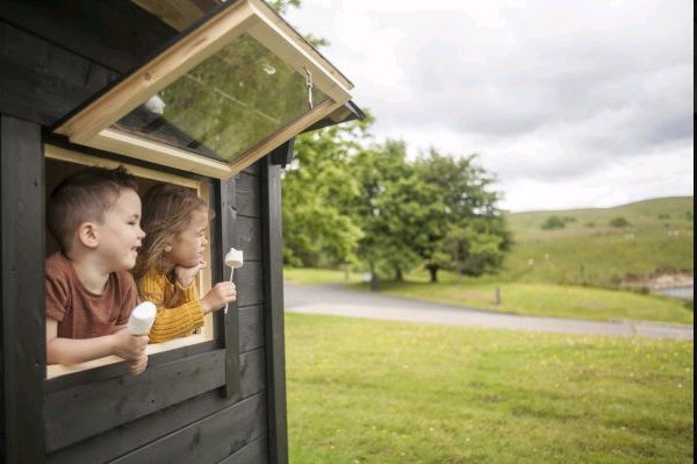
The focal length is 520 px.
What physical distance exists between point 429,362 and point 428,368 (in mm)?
478

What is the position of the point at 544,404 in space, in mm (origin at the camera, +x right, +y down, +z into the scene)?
(2595, 2280, 6953)

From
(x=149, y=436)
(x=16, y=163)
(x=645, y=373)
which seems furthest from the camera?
(x=645, y=373)

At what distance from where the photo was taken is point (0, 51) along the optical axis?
175cm

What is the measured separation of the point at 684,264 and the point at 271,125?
3110cm

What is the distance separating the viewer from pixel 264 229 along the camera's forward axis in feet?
11.4

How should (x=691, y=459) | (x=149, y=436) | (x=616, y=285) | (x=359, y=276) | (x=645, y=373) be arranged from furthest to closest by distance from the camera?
1. (x=359, y=276)
2. (x=616, y=285)
3. (x=645, y=373)
4. (x=691, y=459)
5. (x=149, y=436)

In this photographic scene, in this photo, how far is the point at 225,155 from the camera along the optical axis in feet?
8.29

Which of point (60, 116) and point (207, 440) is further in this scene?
point (207, 440)

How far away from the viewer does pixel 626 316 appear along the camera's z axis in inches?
688

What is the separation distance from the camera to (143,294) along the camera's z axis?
242 centimetres

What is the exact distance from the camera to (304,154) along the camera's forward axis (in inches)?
517

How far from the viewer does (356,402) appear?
23.4 feet

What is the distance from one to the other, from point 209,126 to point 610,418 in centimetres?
625

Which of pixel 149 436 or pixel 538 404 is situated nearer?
pixel 149 436

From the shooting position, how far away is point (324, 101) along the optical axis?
7.82 ft

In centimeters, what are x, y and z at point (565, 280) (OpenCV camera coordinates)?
(1151, 259, 2786)

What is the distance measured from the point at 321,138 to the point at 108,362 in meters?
12.1

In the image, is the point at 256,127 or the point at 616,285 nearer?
the point at 256,127

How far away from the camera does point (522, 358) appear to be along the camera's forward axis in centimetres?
971

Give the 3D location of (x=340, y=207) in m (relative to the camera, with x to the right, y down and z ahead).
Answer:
(-0.43, -1.38, 29.72)

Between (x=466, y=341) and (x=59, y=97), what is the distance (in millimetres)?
10955

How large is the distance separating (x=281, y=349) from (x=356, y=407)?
12.3 ft
